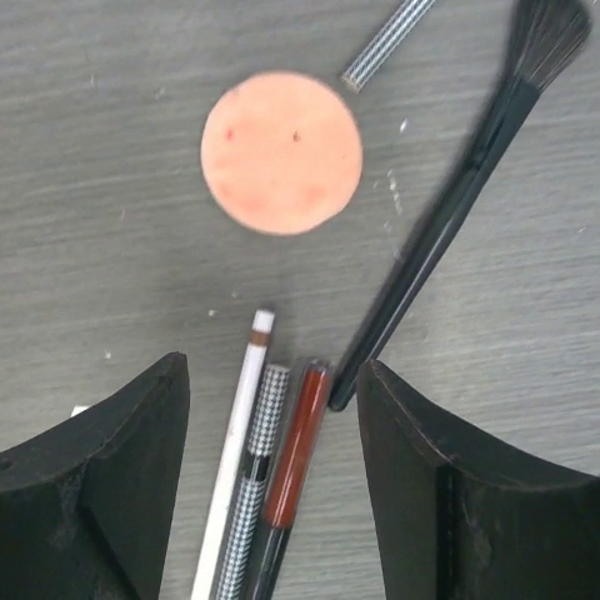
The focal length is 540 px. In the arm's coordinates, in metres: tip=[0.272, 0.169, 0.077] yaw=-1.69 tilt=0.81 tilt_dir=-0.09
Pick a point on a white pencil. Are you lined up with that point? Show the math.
White pencil: pixel (264, 318)
Spot straight below the gripper: (277, 341)
Error right in the picture ≈ -0.005 m
Error up in the picture ≈ 0.009 m
Picture right, in the arm's axes = (cos(yaw), sin(yaw)) = (cos(-1.69), sin(-1.69)) = (-0.119, -0.993)
Picture up, in the arm's axes = (-sin(yaw), cos(yaw)) = (0.993, -0.119)
Move = error right × picture right + error up × picture up = -0.005 × (-0.119, -0.993) + 0.009 × (0.993, -0.119) = (0.010, 0.004) m
New position = tip + move = (0.272, 0.169) + (0.010, 0.004) = (0.282, 0.173) m
Length of the move = √(0.010² + 0.004²) = 0.011 m
Lined up (within 0.02 m)? 0.011 < 0.02, so yes
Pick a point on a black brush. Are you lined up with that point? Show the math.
Black brush: pixel (559, 46)
Spot straight below the gripper: (277, 341)
Error right in the picture ≈ 0.103 m
Error up in the picture ≈ 0.109 m
Picture right, in the arm's axes = (cos(yaw), sin(yaw)) = (cos(-1.69), sin(-1.69)) = (-0.119, -0.993)
Picture up, in the arm's axes = (-sin(yaw), cos(yaw)) = (0.993, -0.119)
Move = error right × picture right + error up × picture up = 0.103 × (-0.119, -0.993) + 0.109 × (0.993, -0.119) = (0.096, -0.115) m
New position = tip + move = (0.272, 0.169) + (0.096, -0.115) = (0.368, 0.054) m
Length of the move = √(0.096² + (-0.115)²) = 0.150 m
Lined up (within 0.02 m)? 0.150 ≥ 0.02, so no
